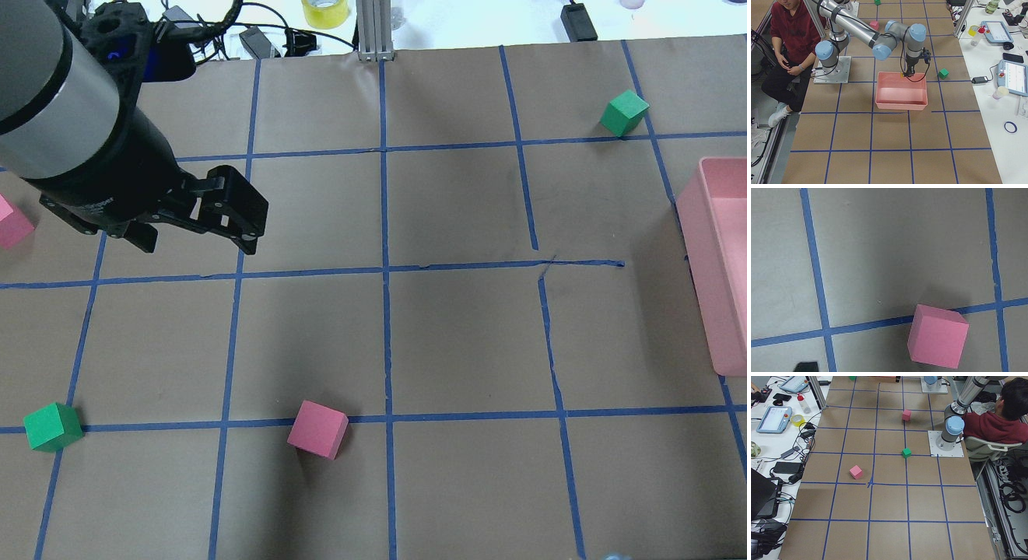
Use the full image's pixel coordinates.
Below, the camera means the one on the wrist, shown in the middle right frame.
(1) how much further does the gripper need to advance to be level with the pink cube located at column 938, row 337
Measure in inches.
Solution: Approx. 12 inches
